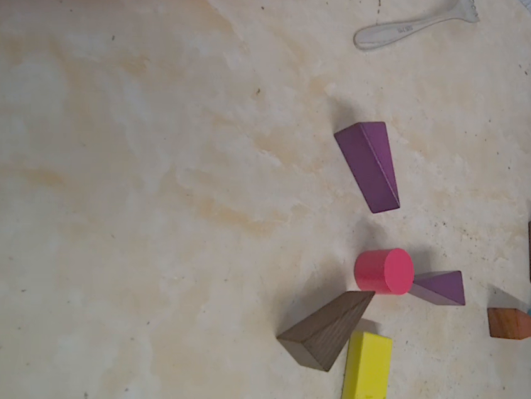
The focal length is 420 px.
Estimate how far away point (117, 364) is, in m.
0.207
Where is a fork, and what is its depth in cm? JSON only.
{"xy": [383, 34], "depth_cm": 35.1}
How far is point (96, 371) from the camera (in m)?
0.201
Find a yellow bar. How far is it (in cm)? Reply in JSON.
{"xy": [370, 349], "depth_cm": 28.6}
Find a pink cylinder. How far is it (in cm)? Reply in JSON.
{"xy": [383, 268], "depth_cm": 28.2}
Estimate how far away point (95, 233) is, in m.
0.209
